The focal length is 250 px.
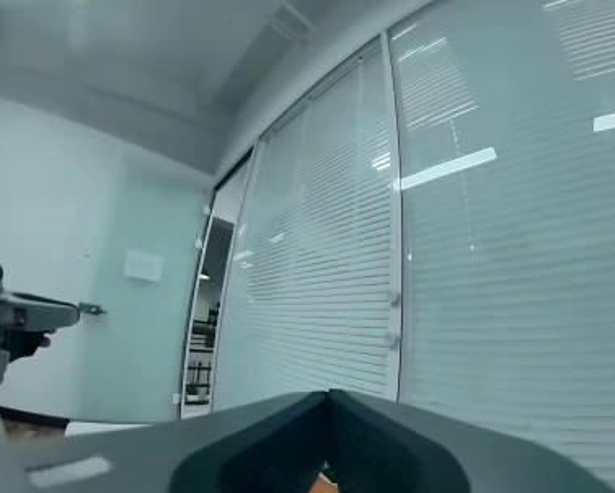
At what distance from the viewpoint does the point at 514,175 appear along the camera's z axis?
39.9cm

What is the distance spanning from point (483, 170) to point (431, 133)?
198 millimetres

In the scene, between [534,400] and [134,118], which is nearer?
[534,400]

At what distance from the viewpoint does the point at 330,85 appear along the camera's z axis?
1.155 m

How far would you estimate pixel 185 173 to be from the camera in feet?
7.211

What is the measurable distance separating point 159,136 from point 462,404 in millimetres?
2804

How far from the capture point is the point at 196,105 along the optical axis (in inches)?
94.41

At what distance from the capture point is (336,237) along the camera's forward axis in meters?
0.778

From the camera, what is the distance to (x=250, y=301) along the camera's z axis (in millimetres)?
1119

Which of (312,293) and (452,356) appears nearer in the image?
(452,356)

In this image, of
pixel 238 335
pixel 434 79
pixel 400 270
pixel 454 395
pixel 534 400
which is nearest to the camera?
pixel 534 400

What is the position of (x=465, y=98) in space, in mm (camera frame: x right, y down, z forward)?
(403, -397, 526)

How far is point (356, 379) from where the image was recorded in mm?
561

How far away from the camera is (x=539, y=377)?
0.900ft

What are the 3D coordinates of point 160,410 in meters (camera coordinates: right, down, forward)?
(-1.276, 1.353, 1.672)

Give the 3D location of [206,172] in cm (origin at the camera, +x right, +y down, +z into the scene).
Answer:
(-99.8, -73.9, 233.7)

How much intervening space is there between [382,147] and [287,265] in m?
0.542

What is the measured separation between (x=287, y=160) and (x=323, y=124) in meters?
0.264

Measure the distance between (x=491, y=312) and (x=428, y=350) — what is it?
0.151m

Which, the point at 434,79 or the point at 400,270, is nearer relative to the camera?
the point at 400,270

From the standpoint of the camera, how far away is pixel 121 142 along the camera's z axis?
6.151 ft

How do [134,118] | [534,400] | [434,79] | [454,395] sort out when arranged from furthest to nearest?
[134,118]
[434,79]
[454,395]
[534,400]

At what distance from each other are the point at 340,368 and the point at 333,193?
1.875 feet
